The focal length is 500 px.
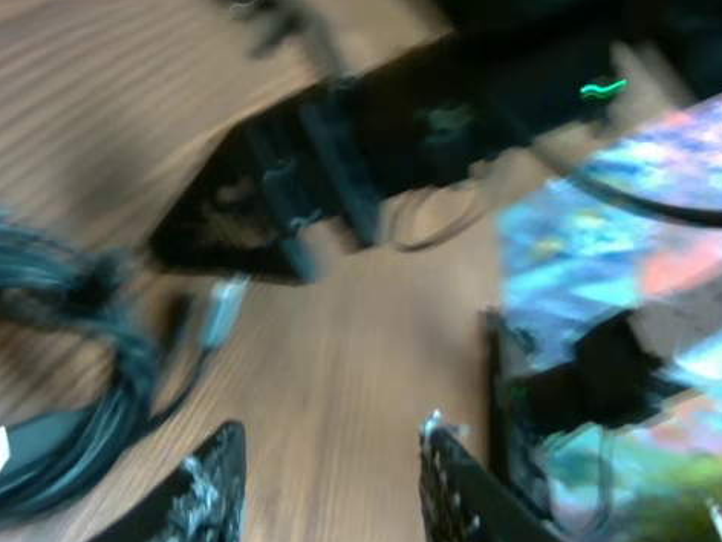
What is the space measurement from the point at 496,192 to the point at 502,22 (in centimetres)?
82.0

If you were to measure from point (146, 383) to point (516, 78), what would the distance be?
18.7 cm

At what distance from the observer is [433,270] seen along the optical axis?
574 mm

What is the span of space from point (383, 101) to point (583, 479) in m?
1.426

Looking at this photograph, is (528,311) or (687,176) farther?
(528,311)

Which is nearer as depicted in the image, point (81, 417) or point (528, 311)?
point (81, 417)

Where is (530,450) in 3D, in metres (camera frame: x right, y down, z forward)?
(0.155, 0.165, 0.461)

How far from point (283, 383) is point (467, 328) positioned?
312 millimetres

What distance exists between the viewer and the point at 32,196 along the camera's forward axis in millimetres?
232

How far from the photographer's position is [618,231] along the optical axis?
0.986 metres

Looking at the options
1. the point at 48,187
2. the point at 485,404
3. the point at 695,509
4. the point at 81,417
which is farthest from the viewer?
the point at 695,509

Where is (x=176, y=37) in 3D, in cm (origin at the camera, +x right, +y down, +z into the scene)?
(-15.0, -19.0, 39.7)

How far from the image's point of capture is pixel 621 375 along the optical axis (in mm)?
409

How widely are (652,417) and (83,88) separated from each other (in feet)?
1.584

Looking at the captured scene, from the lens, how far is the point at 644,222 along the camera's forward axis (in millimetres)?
967

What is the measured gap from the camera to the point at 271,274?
0.202m

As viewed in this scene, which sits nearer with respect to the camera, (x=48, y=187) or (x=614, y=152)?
(x=48, y=187)

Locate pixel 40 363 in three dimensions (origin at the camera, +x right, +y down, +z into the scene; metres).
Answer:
(-0.133, 0.038, 0.199)

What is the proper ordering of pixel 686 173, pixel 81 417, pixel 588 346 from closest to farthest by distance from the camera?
1. pixel 81 417
2. pixel 588 346
3. pixel 686 173

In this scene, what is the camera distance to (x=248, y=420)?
0.882 feet

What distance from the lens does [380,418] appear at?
36.1 cm

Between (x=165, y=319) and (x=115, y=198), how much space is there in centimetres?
7.5

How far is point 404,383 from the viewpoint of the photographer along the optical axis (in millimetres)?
410
